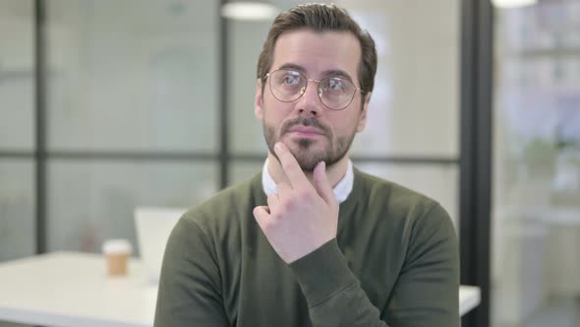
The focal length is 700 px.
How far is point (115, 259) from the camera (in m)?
2.672
